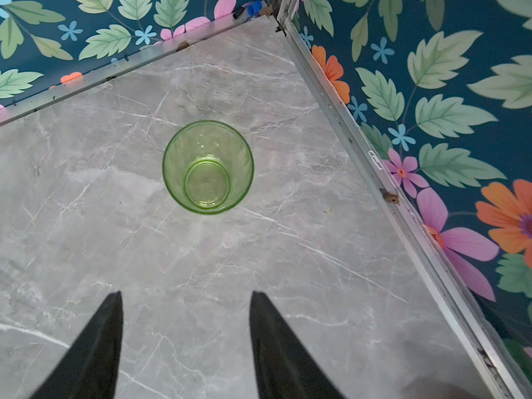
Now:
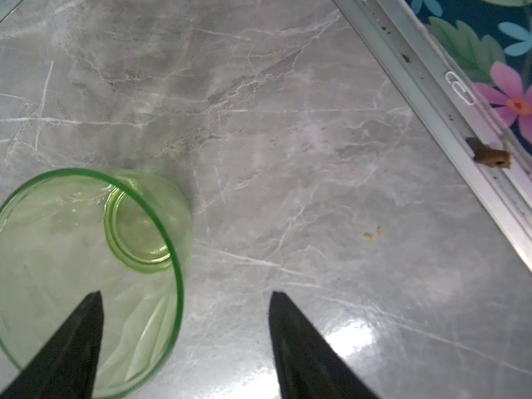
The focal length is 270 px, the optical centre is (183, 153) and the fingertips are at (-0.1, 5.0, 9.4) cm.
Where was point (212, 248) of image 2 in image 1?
[241, 206]
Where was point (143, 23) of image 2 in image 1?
[222, 86]
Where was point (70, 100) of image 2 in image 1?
[174, 112]
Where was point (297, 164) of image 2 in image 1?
[292, 169]
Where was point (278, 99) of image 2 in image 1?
[286, 136]
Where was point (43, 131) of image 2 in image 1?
[153, 125]
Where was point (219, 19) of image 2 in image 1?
[261, 93]
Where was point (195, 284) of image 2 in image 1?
[227, 225]
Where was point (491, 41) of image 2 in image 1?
[386, 136]
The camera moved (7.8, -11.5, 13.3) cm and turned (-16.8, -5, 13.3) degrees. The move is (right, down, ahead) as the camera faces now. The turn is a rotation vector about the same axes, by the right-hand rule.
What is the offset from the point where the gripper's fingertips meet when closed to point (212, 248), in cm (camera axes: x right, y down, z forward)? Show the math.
Same point in image 1: (241, 206)
Lens distortion: small
Corrected for the turn = (241, 206) rotated by (16.8, 5, -13.3) degrees = (267, 109)
Shift in y = 109 - 248 = -139 px
Pixels from centre = 109 - 153 = -44 px
Depth = (focal length * move down - pixels from centre * move ahead) / shift = (270 * (-11.5) - (-44) * 13.3) / (-139) = (-3105 - (-585.2)) / (-139) = -2519.8 / (-139) = 18.1 cm
Right of the camera ~ 2.0 cm
Down from the camera ~ 6.0 cm
Offset = (right, down, depth) - fingertips = (2.0, 6.0, 18.1) - (-0.1, 5.0, 9.4) = (2.1, 1.0, 8.7) cm
Is that point where the fingertips would close? no
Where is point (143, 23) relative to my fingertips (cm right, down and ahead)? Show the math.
Same point in image 1: (222, 86)
Lens distortion: small
Corrected for the turn = (222, 86) rotated by (16.8, 5, -13.3) degrees = (224, -21)
Shift in x = 224 - 143 = 81 px
Pixels from centre = 224 - 183 = 41 px
Depth = (focal length * move right - pixels from centre * move ahead) / shift = (270 * 7.8 - 41 * 13.3) / 81 = (2106 - 545.3) / 81 = 1560.7 / 81 = 19.3 cm
Right of the camera ~ -2.9 cm
Down from the camera ~ -8.7 cm
Offset = (right, down, depth) - fingertips = (-2.9, -8.7, 19.3) - (-0.1, 5.0, 9.4) = (-2.8, -13.7, 9.9) cm
Is that point where the fingertips would close? no
